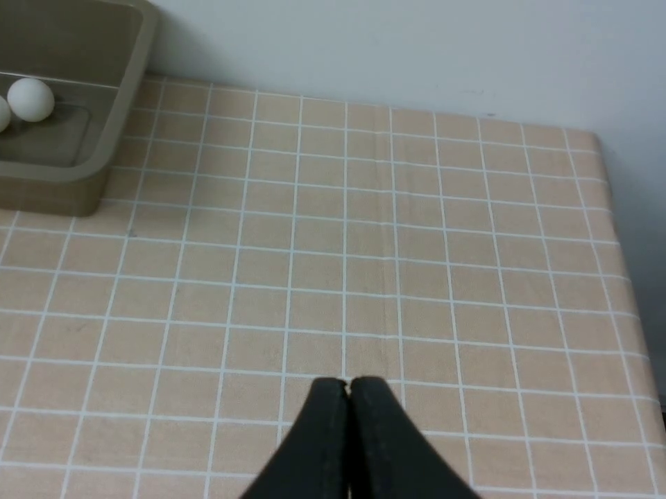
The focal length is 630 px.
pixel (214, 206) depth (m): 0.581
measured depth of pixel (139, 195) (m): 0.577
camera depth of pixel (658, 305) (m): 1.000
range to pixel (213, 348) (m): 0.501
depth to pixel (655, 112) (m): 0.680
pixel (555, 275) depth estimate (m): 0.583
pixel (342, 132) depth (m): 0.654
